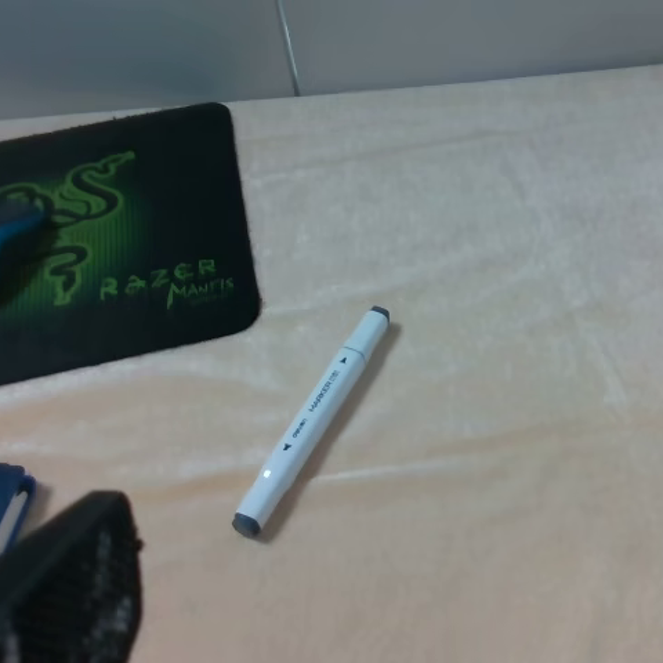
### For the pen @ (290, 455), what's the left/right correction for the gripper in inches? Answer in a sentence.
Measured left/right from the fingertips, the pen @ (290, 455) sits 2.7 inches left.

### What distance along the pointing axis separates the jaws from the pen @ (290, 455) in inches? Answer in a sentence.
The forward distance from the fingertips along the gripper's axis to the pen @ (290, 455) is 10.2 inches.

